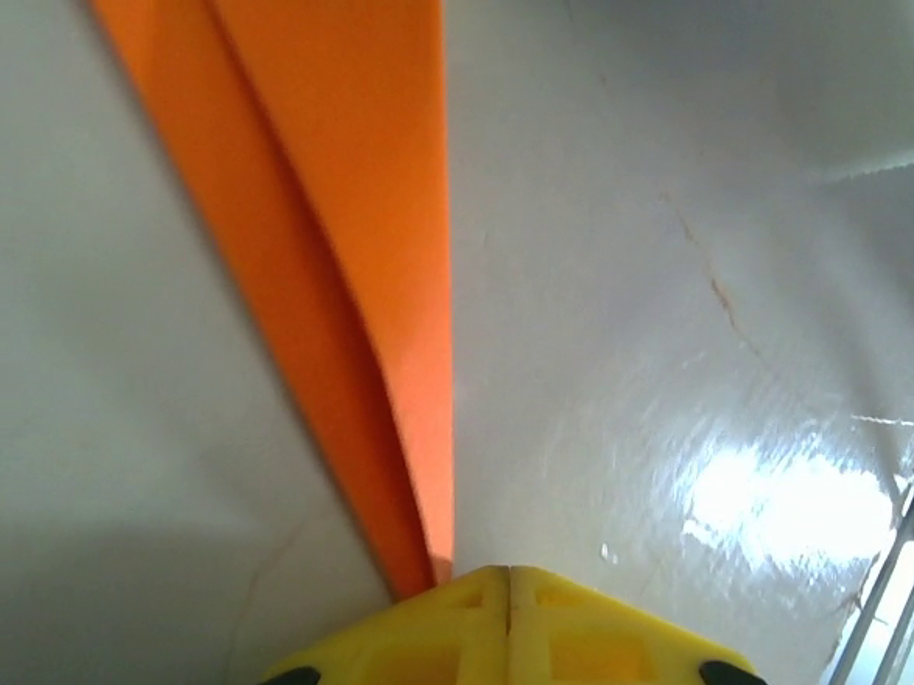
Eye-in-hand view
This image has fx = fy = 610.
* **the partly orange paper sheet at column 299, row 112 horizontal side vs hand:** left
* **the partly orange paper sheet at column 299, row 112 ahead of fingertips along the gripper's axis (cm):** 0.8
